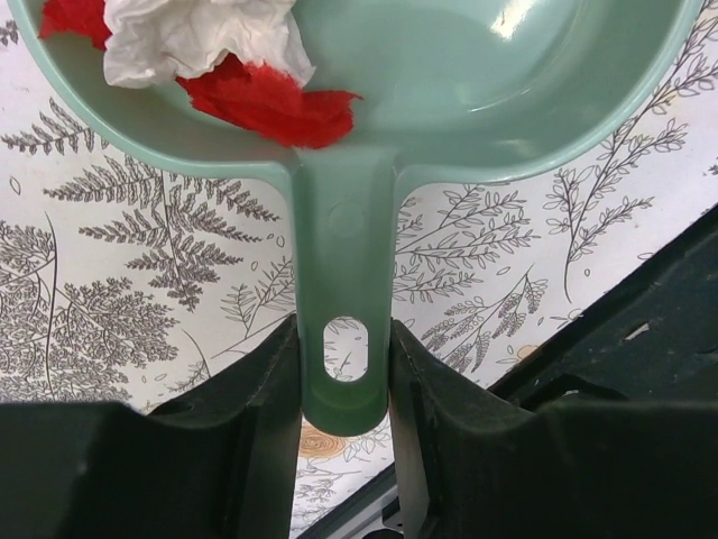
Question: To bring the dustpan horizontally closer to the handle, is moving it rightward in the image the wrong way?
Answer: Yes.

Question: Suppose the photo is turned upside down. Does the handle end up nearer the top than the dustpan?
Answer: Yes.

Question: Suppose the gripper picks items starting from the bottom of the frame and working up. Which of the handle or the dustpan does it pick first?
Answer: The handle.

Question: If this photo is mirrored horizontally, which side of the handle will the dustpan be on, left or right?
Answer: Left.

